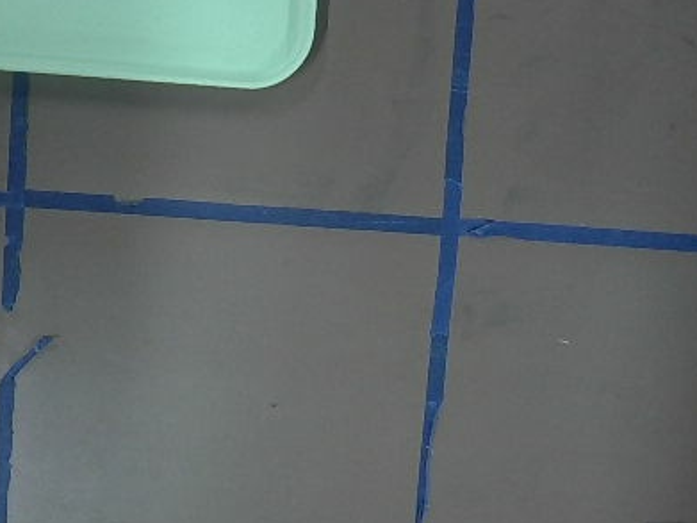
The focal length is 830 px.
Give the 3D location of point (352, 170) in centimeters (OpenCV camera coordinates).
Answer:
(0.2, -5.2, 46.8)

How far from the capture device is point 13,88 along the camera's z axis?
17.78 inches

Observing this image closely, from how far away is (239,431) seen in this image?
18.76 inches

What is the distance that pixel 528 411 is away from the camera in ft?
1.598

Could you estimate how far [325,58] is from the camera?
46.1 cm

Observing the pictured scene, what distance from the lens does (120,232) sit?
0.462 metres

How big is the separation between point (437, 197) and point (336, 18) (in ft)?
0.377

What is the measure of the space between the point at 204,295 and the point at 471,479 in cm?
18.9

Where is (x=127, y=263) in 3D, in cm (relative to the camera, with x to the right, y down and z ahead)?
(-12.5, 0.1, 46.4)

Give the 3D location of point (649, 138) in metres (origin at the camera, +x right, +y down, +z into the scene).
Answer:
(0.172, -0.070, 0.478)

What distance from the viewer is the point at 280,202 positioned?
0.467m

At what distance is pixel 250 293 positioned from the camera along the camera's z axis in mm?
470

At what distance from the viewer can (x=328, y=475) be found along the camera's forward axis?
1.582ft

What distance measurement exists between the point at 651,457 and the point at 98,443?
12.70 inches

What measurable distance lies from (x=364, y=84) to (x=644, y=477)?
0.282 metres

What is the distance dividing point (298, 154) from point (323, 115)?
26 mm

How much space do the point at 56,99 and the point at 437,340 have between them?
0.834 ft

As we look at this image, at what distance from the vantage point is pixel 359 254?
0.472m
